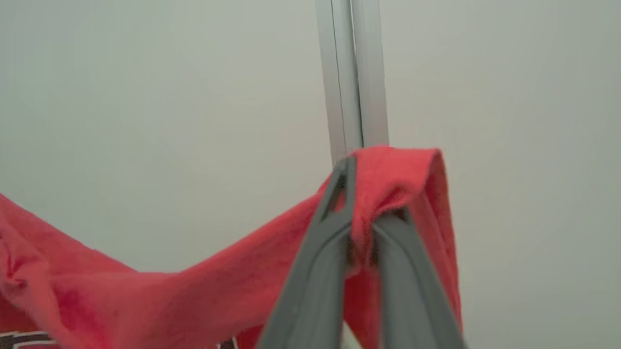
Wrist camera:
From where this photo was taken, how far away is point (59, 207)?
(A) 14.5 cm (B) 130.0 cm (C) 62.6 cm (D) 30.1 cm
(C) 62.6 cm
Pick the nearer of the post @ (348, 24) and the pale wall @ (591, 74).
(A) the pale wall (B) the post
(A) the pale wall
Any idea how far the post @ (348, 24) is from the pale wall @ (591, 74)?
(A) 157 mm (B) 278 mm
(B) 278 mm
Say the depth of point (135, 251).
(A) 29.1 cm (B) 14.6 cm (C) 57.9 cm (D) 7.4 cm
(C) 57.9 cm
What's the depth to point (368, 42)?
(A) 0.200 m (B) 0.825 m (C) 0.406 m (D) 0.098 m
(C) 0.406 m
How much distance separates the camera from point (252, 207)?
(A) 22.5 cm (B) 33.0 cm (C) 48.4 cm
(C) 48.4 cm
